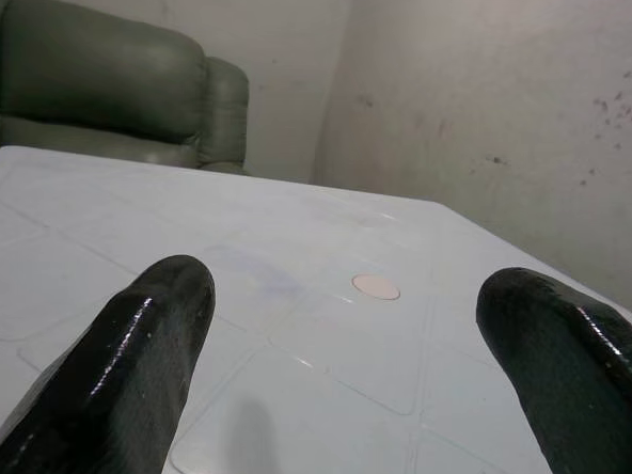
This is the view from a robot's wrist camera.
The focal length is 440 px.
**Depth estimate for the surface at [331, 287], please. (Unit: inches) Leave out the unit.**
15.6

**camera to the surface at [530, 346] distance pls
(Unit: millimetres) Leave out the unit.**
82

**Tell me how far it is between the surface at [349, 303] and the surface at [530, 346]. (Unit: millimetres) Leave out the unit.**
294

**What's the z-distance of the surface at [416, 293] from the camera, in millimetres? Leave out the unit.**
429

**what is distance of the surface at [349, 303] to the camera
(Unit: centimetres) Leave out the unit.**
37.4

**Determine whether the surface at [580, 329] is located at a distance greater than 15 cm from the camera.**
Nope

